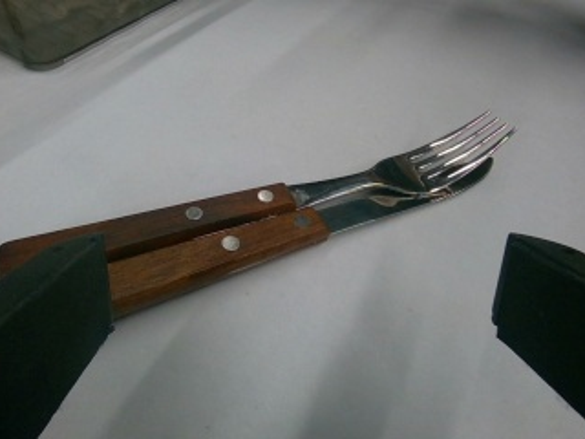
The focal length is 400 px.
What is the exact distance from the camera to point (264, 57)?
22.2 cm

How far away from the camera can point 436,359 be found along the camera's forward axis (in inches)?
5.16

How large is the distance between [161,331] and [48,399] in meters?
0.06

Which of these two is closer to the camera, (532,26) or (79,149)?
(79,149)

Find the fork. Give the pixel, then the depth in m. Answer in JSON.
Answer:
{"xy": [308, 191], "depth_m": 0.157}

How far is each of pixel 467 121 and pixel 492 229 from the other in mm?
74

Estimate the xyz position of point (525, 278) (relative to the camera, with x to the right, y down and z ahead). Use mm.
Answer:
(43, 11, 76)

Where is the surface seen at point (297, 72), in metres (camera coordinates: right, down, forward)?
(0.002, -0.081, 0.219)

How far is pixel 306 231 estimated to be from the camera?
0.460 feet

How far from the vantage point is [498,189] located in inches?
7.47

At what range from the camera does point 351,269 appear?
14.6 cm

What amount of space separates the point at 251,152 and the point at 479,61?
0.600 feet

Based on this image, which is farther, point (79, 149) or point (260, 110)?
point (260, 110)

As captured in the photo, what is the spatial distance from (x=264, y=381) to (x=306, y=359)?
15mm

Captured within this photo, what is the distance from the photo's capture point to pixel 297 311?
0.13m

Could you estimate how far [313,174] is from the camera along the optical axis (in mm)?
172

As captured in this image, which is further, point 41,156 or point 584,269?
point 41,156

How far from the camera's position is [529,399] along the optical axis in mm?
129
